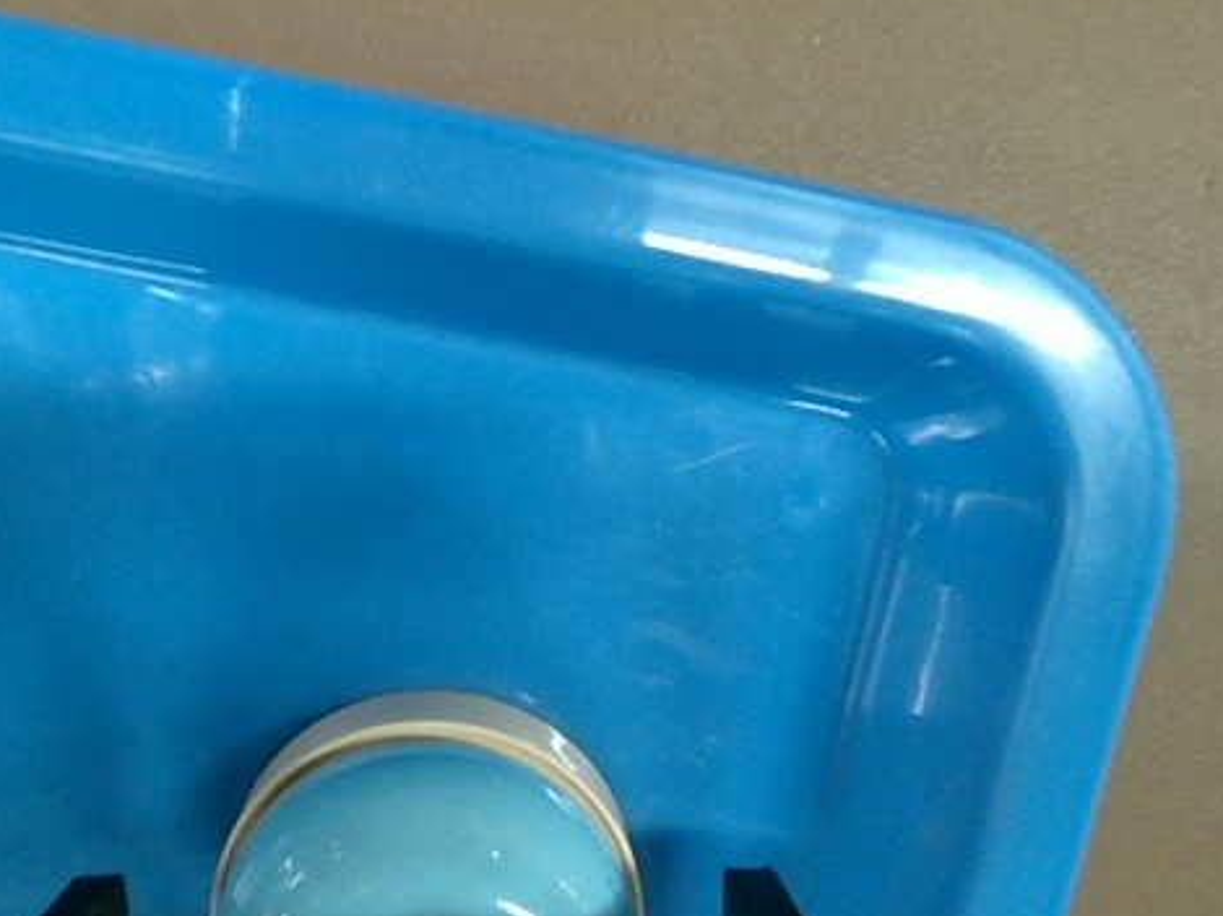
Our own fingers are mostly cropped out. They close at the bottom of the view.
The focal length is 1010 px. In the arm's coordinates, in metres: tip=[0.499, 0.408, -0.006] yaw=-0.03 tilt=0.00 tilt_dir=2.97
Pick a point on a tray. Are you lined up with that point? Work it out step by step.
Tray: at (136, 407)
Where the gripper would land: (426, 888)
Offset right in the picture ≈ -0.040 m
Offset up in the picture ≈ 0.078 m
Picture right, in the arm's axes = (cos(yaw), sin(yaw)) = (cos(-0.03), sin(-0.03)) = (1.000, -0.030)
Picture up, in the arm's axes = (-sin(yaw), cos(yaw)) = (0.030, 1.000)
Move = offset right · picture right + offset up · picture up = -0.040 · (1.000, -0.030) + 0.078 · (0.030, 1.000) = (-0.038, 0.079) m
New position = tip + move = (0.499, 0.408) + (-0.038, 0.079) = (0.461, 0.487) m
Distance to move = √((-0.038)² + 0.079²) = 0.088 m
Lined up (within 0.02 m)? 0.088 ≥ 0.02, so no
